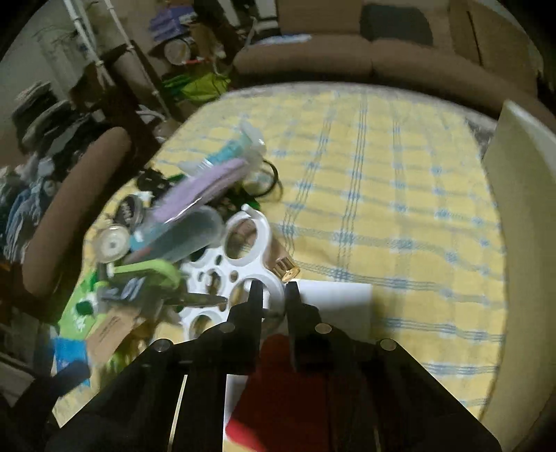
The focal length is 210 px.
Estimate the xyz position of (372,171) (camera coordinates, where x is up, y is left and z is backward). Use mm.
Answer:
(59, -99, -193)

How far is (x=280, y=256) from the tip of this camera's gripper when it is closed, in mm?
35

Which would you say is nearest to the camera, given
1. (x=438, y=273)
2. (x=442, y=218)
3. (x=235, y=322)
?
(x=235, y=322)

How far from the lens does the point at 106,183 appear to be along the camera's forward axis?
58.4 centimetres

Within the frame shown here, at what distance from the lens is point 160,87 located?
34.44 inches

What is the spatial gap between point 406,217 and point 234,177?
0.481 ft

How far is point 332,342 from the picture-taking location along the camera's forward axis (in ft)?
0.23

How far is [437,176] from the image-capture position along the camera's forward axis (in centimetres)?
17.1

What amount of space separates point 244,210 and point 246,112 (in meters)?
0.24

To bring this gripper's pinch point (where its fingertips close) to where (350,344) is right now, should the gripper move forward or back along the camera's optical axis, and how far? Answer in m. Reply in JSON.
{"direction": "back", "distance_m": 0.062}

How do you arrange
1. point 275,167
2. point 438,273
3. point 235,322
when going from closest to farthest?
1. point 235,322
2. point 438,273
3. point 275,167

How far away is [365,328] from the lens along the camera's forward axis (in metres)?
0.13

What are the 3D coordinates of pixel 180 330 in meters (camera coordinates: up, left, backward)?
(-0.083, 0.077, -0.152)

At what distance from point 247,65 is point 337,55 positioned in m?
0.39

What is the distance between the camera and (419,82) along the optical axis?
1.644ft

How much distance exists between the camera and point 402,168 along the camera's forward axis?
0.19 m

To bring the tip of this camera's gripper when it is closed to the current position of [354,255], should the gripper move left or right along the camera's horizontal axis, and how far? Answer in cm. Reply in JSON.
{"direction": "right", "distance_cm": 6.0}

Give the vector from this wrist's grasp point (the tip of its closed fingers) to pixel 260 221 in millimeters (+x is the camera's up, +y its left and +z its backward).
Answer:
(43, 11, -33)

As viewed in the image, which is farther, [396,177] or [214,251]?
[396,177]

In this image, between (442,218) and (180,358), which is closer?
(180,358)

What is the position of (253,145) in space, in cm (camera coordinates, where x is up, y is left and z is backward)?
(9.8, 2.3, -23.3)

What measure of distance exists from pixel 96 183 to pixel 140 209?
1.906 ft

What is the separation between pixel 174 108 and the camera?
1.06 metres

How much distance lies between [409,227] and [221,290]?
0.16 meters

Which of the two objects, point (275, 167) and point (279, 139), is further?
point (279, 139)

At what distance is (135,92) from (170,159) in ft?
4.17

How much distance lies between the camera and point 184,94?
40.17 inches
